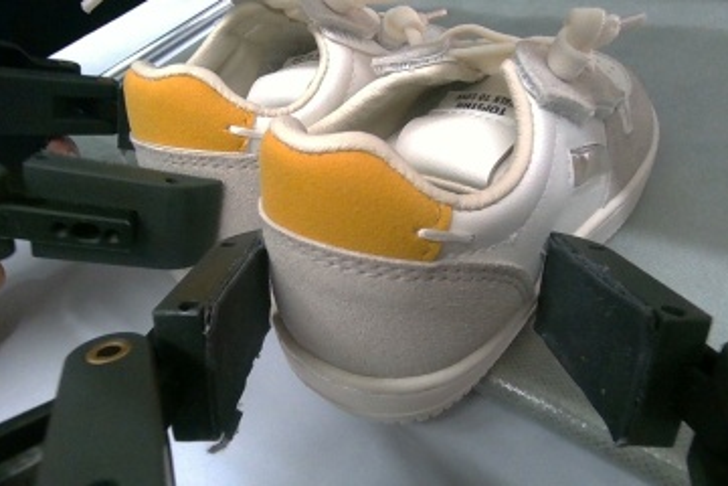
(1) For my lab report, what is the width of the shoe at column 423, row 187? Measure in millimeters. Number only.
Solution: 74
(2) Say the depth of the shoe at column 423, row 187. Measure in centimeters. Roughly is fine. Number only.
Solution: 8
